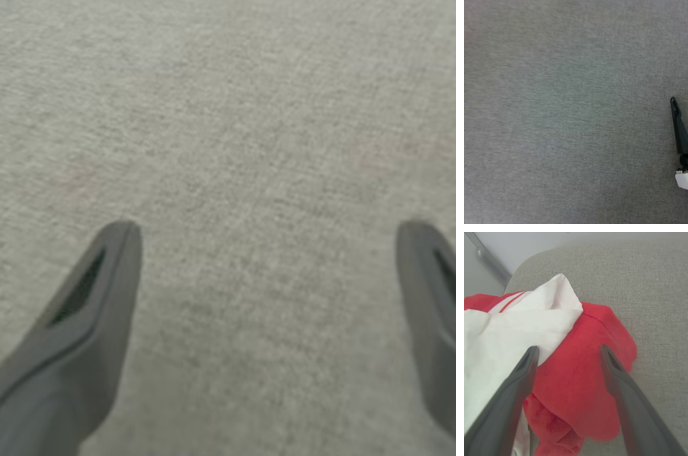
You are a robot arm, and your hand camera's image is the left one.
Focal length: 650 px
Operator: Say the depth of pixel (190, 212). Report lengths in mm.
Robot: Depth: 134mm.
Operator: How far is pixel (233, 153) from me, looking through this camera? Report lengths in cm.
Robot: Roughly 14.7cm from the viewpoint.
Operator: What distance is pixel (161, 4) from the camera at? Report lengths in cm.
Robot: About 21.9cm.
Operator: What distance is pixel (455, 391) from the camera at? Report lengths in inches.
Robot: Somewhere near 3.2in.
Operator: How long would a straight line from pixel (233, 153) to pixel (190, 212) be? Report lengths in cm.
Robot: The distance is about 2.2cm.
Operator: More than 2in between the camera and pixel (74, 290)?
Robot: Yes.
